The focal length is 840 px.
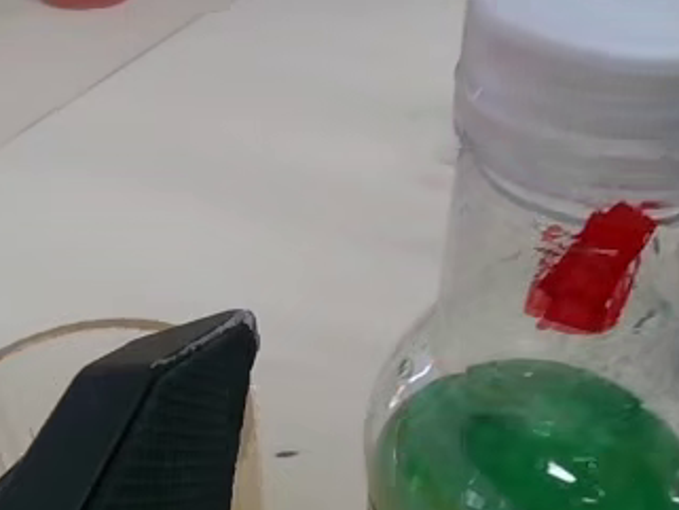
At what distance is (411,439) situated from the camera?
13.8 cm

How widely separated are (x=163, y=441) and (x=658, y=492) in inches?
3.41

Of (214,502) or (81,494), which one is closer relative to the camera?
(81,494)

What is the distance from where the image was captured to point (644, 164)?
0.092 metres

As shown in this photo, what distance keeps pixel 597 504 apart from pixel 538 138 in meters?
0.063

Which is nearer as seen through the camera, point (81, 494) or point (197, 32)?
point (81, 494)

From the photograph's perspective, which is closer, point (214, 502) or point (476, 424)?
point (214, 502)

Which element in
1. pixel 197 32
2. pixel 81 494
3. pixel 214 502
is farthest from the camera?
pixel 197 32

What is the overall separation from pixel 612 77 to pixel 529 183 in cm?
1.7

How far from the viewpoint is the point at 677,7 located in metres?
0.095

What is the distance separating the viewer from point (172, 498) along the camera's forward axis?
0.076 m

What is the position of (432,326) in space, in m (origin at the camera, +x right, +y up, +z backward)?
(0.016, -0.012, -0.140)

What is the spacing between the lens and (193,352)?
84 mm

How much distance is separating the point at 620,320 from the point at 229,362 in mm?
53

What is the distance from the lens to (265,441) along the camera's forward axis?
0.298 metres

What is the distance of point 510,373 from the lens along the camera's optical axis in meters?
0.125

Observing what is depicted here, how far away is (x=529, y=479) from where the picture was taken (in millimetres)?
126

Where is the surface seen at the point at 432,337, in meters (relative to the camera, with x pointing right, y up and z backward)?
(0.016, -0.014, -0.139)

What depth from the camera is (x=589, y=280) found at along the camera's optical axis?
0.102 m

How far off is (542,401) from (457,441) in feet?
0.052

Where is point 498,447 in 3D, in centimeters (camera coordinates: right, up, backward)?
(2.5, -3.0, -12.8)

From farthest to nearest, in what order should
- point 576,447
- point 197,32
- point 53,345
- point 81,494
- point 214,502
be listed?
point 197,32
point 53,345
point 576,447
point 214,502
point 81,494
